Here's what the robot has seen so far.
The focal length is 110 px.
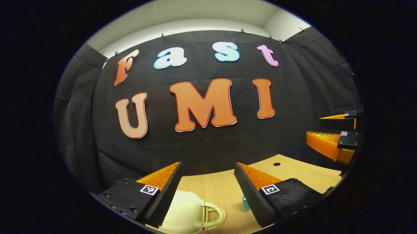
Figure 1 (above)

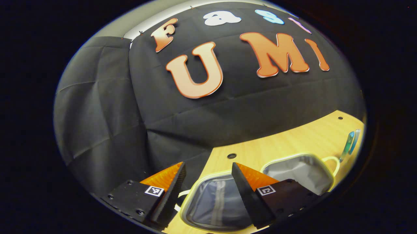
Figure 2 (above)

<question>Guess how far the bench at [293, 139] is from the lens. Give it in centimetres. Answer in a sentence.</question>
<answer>The bench at [293, 139] sits about 45.6 cm away.</answer>
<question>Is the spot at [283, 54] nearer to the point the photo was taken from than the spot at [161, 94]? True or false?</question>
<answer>true</answer>
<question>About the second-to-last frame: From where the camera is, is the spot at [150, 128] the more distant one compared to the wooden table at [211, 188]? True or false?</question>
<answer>true</answer>
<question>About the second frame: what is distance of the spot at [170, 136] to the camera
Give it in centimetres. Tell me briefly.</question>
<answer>About 71.3 cm from the camera.</answer>
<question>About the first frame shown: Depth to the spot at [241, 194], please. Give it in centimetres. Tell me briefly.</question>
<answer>About 38.3 cm from the camera.</answer>
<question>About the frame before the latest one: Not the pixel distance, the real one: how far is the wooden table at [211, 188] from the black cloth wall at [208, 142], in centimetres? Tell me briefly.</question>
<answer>roughly 34.7 cm</answer>
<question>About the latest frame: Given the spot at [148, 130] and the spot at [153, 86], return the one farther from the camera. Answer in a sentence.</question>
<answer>The farther one is the spot at [148, 130].</answer>
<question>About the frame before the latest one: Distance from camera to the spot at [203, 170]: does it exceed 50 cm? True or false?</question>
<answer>true</answer>
